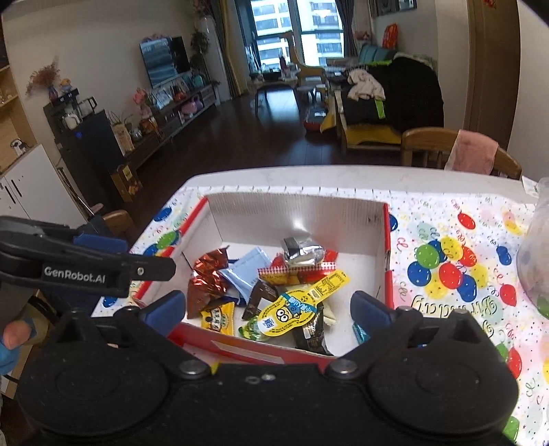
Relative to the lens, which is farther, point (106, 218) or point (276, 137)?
point (276, 137)

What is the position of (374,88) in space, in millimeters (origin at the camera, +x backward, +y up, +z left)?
(-1497, 1036, -743)

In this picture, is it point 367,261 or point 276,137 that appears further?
point 276,137

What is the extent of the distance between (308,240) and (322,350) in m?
0.184

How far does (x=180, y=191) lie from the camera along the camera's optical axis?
2.124ft

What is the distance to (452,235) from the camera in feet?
1.254

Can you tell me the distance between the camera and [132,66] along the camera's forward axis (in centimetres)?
235.4

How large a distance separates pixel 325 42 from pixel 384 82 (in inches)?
125.70

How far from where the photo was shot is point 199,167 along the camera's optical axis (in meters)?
2.376

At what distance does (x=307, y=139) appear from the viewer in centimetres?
242.8

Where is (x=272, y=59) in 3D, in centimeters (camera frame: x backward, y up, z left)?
(-403.2, 330.1, -5.0)

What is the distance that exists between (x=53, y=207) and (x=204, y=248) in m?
1.855

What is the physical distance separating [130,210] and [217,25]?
3.818 metres

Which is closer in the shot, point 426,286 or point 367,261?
point 426,286

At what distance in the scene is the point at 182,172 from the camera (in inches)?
93.34

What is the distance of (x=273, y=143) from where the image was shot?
2.491 metres

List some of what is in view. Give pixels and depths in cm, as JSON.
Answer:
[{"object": "pink cloth", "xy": [474, 154], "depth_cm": 59.8}, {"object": "yellow cartoon-face sachet", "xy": [292, 312], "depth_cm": 28.7}]

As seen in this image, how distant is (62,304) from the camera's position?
455 millimetres
